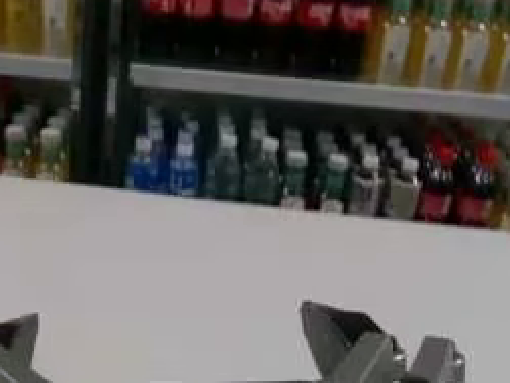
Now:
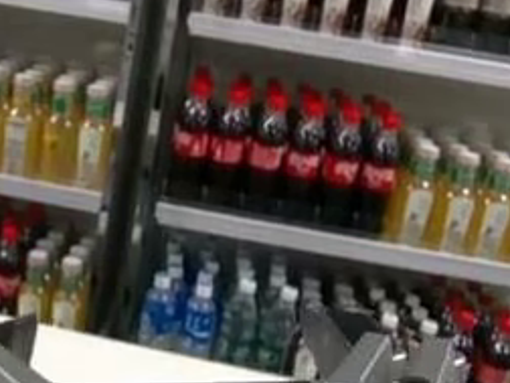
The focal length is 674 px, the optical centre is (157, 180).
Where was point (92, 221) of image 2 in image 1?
[65, 90]
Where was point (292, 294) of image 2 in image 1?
[273, 145]
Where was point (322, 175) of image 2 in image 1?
[297, 20]
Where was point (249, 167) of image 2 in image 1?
[221, 18]
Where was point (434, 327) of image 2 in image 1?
[415, 164]
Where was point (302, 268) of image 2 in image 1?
[282, 118]
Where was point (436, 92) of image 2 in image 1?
out of view
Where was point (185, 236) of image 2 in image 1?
[162, 96]
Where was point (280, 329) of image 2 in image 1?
[262, 180]
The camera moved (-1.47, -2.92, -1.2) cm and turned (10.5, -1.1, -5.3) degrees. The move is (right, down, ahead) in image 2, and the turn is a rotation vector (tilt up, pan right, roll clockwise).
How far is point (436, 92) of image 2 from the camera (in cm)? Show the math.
In image 1: out of view, so can't triangulate
Estimated depth: about 151.0 cm
